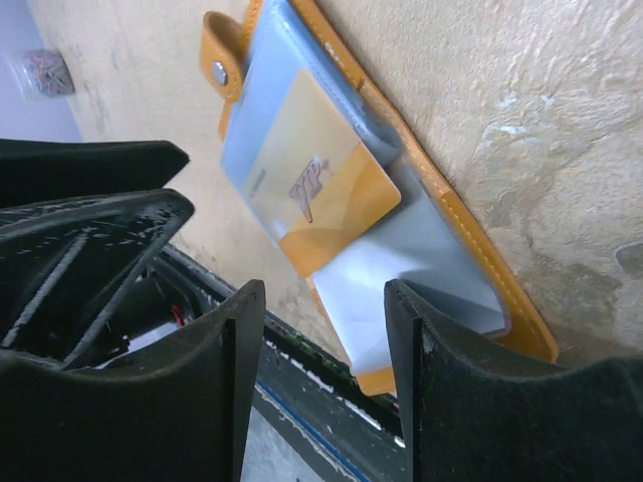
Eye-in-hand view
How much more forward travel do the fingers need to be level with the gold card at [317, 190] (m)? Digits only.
0.028
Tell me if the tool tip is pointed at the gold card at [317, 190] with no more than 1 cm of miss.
No.
